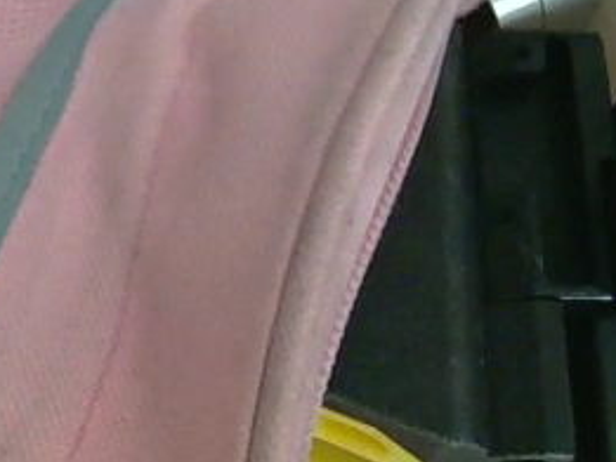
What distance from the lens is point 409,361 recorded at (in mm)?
124

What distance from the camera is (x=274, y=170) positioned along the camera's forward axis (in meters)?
0.122

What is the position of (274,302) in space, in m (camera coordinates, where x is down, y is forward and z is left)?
(0.009, 0.112, 0.004)

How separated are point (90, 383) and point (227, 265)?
0.101 ft

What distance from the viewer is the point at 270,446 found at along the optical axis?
10.4 centimetres

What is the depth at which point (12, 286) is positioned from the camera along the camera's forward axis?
13.8 centimetres

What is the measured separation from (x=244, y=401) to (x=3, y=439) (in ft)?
0.144

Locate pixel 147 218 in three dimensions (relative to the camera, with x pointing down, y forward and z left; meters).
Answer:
(-0.002, 0.136, 0.024)

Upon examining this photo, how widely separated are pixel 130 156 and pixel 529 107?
0.201ft

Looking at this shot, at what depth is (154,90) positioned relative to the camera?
0.478 feet

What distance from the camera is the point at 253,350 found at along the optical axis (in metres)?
0.111

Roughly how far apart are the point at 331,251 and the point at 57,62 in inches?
2.63

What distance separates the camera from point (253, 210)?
0.121 metres

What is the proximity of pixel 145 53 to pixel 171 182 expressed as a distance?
0.026 meters

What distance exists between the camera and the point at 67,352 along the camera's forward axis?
0.134 m

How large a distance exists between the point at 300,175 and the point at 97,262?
0.037m

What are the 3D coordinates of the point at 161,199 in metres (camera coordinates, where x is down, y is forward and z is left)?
(-0.005, 0.135, 0.022)

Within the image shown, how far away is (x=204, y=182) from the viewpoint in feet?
0.427
